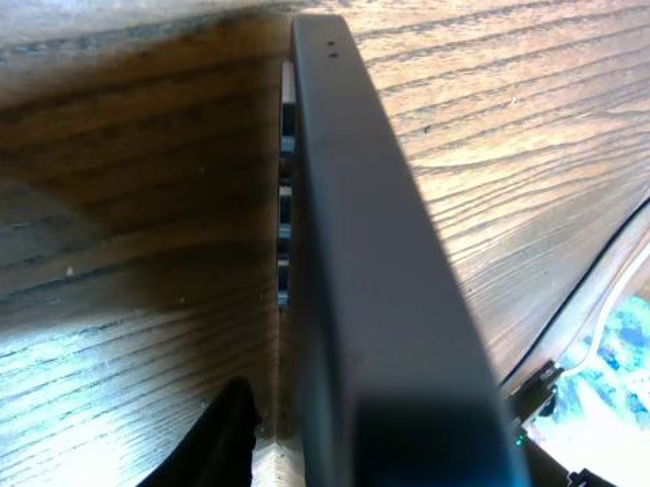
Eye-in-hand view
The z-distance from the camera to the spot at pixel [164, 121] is 0.071 metres.
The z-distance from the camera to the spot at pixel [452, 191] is 0.152 metres.
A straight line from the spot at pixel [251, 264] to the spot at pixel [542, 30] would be 0.110 metres long.
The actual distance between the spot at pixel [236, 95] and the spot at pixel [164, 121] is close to 0.014 metres.
